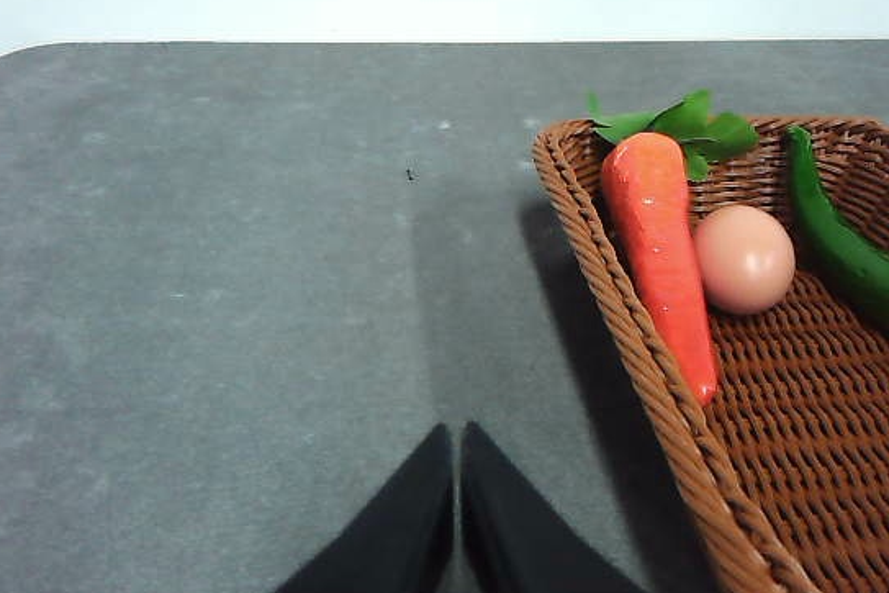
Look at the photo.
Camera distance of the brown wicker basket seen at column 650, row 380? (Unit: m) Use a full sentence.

The brown wicker basket seen at column 650, row 380 lies at roughly 0.222 m from the camera.

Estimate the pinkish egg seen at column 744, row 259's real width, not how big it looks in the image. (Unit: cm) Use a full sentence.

The real width of the pinkish egg seen at column 744, row 259 is roughly 4.1 cm.

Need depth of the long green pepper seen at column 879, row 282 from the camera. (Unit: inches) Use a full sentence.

Measured from the camera, the long green pepper seen at column 879, row 282 is 12.7 in away.

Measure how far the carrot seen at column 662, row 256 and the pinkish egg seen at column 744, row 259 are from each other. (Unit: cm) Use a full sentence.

The carrot seen at column 662, row 256 and the pinkish egg seen at column 744, row 259 are 3.6 cm apart.

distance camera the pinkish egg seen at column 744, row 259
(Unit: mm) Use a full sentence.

The pinkish egg seen at column 744, row 259 appears at a camera distance of 315 mm.

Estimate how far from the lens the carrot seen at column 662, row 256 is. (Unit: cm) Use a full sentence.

In this image, the depth of the carrot seen at column 662, row 256 is roughly 31.1 cm.

